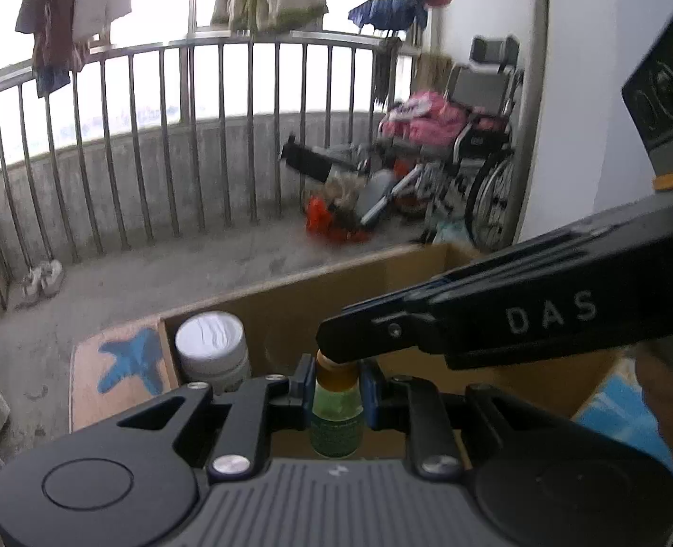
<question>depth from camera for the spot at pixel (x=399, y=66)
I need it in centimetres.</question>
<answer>190.3 centimetres</answer>
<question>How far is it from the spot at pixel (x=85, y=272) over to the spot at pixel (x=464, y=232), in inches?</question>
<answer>71.5 inches</answer>
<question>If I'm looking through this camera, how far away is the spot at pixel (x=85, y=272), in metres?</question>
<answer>1.401 metres</answer>
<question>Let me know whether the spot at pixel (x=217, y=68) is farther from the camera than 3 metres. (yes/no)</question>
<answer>No</answer>
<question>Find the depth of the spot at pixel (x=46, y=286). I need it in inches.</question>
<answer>46.8 inches</answer>
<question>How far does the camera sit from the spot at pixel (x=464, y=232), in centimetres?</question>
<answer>150.6 centimetres</answer>
